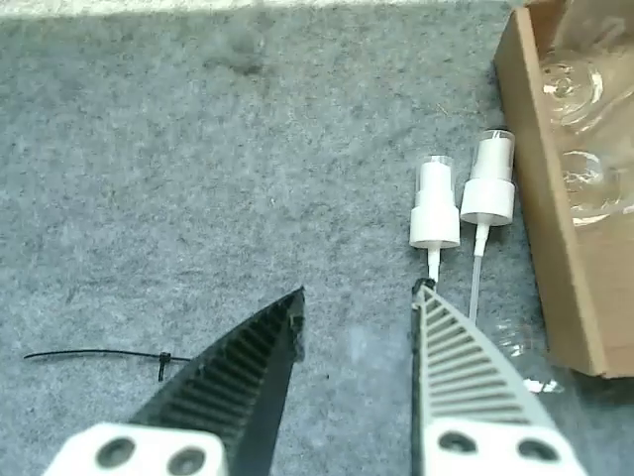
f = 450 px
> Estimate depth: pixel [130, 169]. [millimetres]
242 millimetres
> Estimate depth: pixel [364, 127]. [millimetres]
230 millimetres
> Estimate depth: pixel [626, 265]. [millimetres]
207 millimetres
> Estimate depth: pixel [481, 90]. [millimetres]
226 millimetres
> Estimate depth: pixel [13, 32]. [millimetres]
262 millimetres
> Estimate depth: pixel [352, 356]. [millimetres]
217 millimetres
